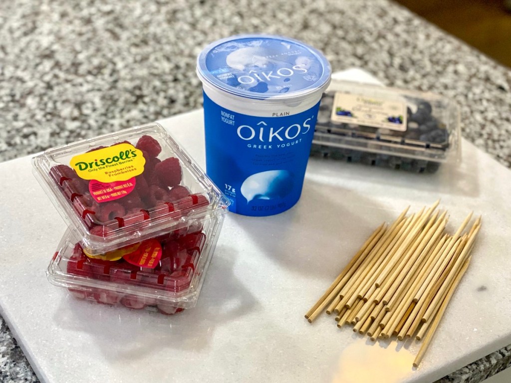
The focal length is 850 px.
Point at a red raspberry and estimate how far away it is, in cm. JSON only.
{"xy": [168, 172], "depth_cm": 69.7}
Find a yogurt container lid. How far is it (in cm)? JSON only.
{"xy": [263, 67], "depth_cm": 71.4}
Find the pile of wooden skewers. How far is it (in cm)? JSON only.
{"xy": [401, 278], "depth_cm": 70.0}
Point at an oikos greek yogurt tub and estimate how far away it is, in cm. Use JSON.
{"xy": [261, 117], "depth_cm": 68.3}
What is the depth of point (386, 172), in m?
0.829
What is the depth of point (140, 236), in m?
0.646
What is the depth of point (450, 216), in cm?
78.1
